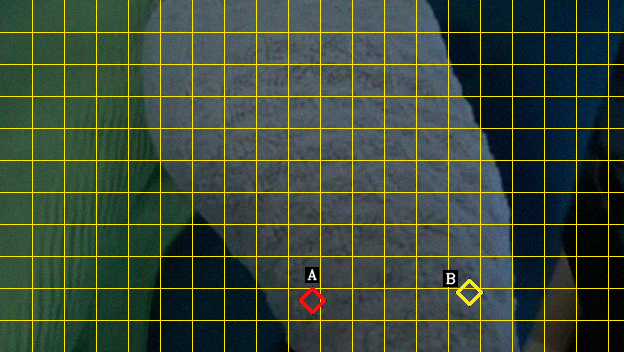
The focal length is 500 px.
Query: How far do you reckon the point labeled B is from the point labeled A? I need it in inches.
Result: 0.8
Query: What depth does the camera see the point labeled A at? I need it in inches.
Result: 2.6
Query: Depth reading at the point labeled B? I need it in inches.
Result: 2.5
